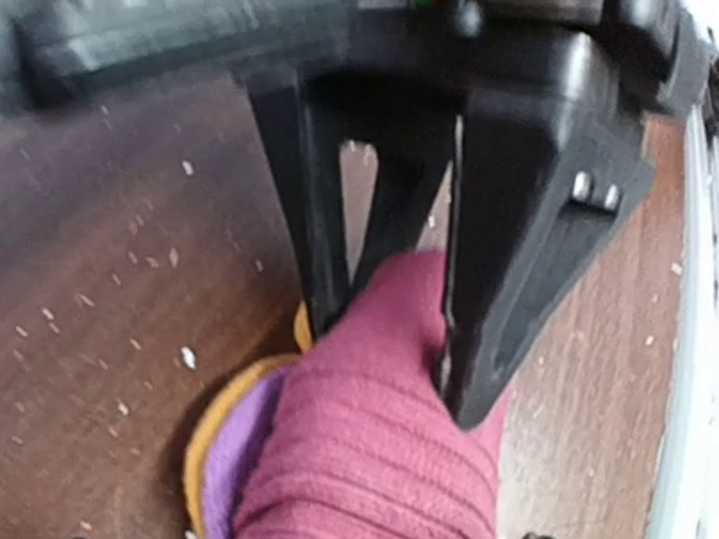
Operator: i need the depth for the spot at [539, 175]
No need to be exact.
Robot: Looks like 9 centimetres.
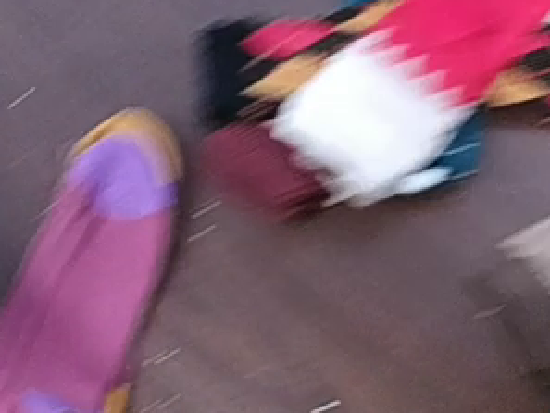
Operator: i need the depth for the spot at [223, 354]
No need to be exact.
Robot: Looks like 32 centimetres.
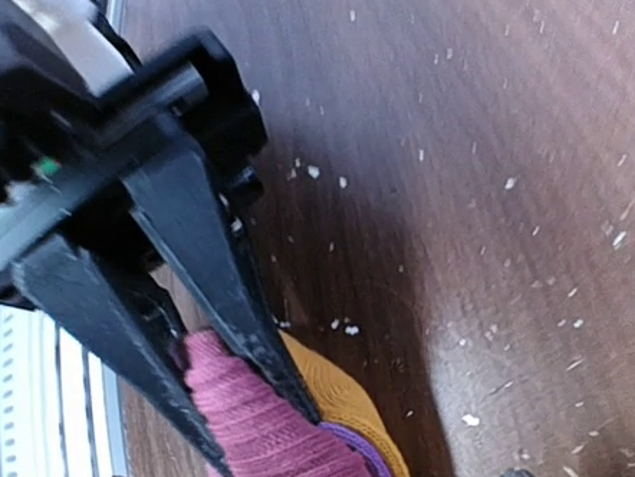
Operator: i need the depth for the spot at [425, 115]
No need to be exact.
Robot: Looks like 17 centimetres.
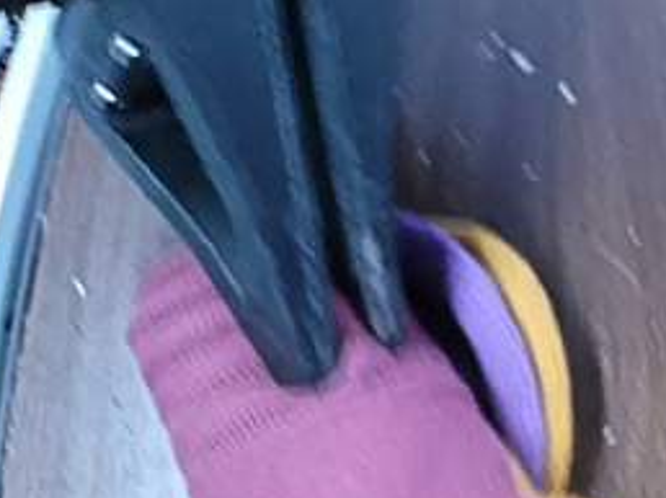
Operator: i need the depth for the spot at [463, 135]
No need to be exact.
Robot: Looks like 21 centimetres.
